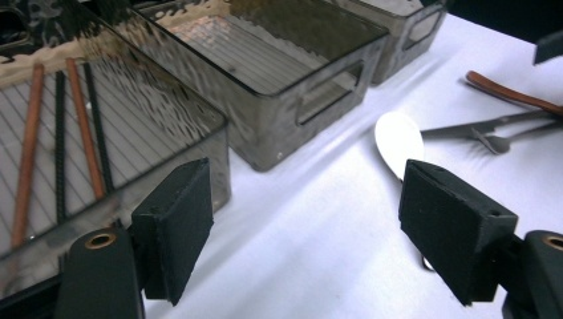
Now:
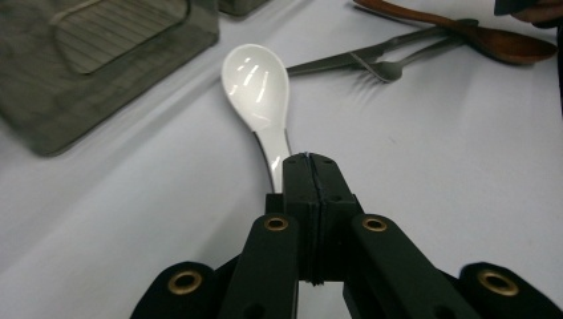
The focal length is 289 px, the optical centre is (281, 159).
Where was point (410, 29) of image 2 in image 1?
[518, 110]
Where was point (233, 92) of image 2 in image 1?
[383, 146]
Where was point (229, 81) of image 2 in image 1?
[379, 138]
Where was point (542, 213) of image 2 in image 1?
out of view
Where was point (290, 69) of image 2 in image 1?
[422, 134]
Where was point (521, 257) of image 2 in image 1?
out of view
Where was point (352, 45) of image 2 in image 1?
[467, 118]
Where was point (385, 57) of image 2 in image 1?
[495, 132]
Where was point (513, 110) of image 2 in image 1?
out of view
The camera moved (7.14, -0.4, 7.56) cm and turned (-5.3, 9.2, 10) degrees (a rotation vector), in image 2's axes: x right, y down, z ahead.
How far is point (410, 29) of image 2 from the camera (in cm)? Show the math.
Match in image 1: (518, 110)
Lens distortion: small
Without the rotation = (518, 110) rotated by (5.3, -9.2, -10) degrees = (441, 55)
Parallax in x = 441 - 410 = 31 px
Pixels from centre = 441 - 281 = 160 px
Depth = (focal length * move right - pixels from centre * move ahead) / parallax = (289 * 7.14 - 160 * 7.56) / 31 = (2063.46 - 1209.6) / 31 = 853.86 / 31 = 27.5 cm
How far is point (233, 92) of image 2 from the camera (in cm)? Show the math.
Match in image 1: (383, 146)
Lens distortion: small
Without the rotation = (383, 146) rotated by (5.3, -9.2, -10) degrees = (328, 107)
Parallax in x = 328 - 233 = 95 px
Pixels from centre = 328 - 281 = 47 px
Depth = (focal length * move right - pixels from centre * move ahead) / parallax = (289 * 7.14 - 47 * 7.56) / 95 = (2063.46 - 355.32) / 95 = 1708.14 / 95 = 18.0 cm
